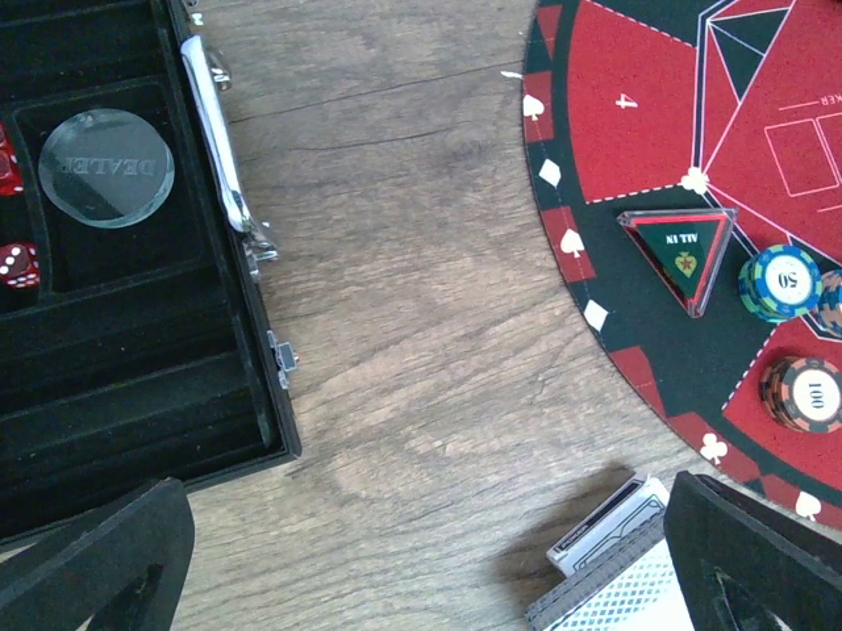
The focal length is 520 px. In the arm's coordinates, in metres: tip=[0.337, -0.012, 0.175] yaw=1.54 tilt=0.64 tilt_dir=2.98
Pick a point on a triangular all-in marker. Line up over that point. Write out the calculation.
Triangular all-in marker: pixel (682, 243)
Going straight down, the gripper lands at: (397, 456)
Offset right in the image: about 0.159 m
Offset up in the image: about 0.113 m
Image right, in the arm's axes = (cos(yaw), sin(yaw)) = (cos(1.54), sin(1.54)) = (0.031, 1.000)
Image up, in the arm's axes = (-sin(yaw), cos(yaw)) = (-1.000, 0.031)
Move = offset right * image right + offset up * image up = 0.159 * (0.031, 1.000) + 0.113 * (-1.000, 0.031) = (-0.108, 0.163) m
Goal = tip + move = (0.337, -0.012) + (-0.108, 0.163) = (0.229, 0.151) m
Length of the move = sqrt((-0.108)^2 + 0.163^2) = 0.196 m
Lined up before moving (within 0.02 m)? 0.196 >= 0.02, so no
